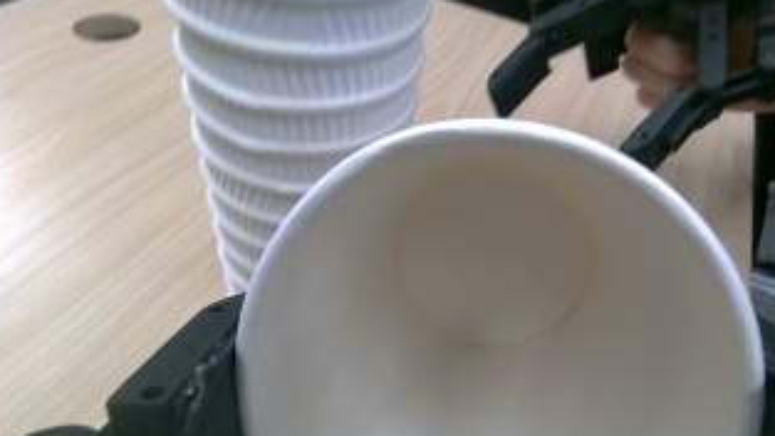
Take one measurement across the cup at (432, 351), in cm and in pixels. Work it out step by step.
Actual span ≈ 7.0 cm
Opposite edges: (238, 351), (761, 351)
Apparent span = 761 − 238 = 523 px
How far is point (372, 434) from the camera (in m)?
0.098
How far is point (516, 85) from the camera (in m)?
0.279
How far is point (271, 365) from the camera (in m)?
0.082
